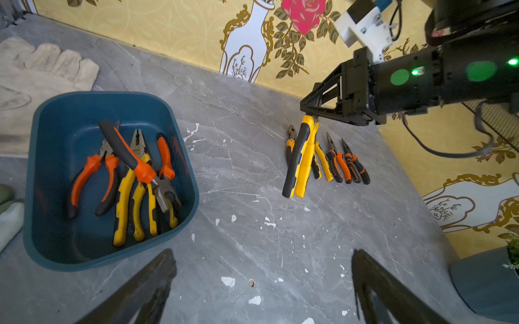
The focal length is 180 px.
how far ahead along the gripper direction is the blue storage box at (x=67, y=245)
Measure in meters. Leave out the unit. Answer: 0.087
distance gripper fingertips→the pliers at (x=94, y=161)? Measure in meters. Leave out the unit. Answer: 0.303
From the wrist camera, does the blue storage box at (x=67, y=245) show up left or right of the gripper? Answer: left
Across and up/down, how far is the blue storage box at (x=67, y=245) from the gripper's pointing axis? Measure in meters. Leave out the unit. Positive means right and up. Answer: -0.234, -0.101
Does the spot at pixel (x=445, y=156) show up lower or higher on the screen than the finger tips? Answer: higher
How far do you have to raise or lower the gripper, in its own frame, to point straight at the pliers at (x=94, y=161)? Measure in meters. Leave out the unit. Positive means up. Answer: -0.038
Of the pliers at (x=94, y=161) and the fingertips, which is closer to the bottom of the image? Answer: the fingertips
